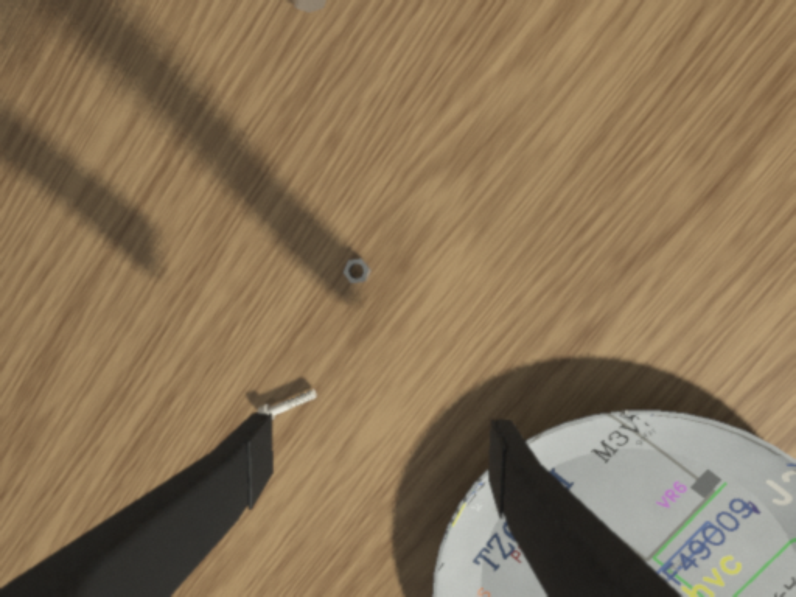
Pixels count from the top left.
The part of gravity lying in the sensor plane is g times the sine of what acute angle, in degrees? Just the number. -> 10
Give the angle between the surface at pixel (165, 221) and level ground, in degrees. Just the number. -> 0
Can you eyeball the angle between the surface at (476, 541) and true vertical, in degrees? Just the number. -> 65
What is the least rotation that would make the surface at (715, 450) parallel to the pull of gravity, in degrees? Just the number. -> 63
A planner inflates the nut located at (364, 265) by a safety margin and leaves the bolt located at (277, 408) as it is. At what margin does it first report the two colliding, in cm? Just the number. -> 5.0
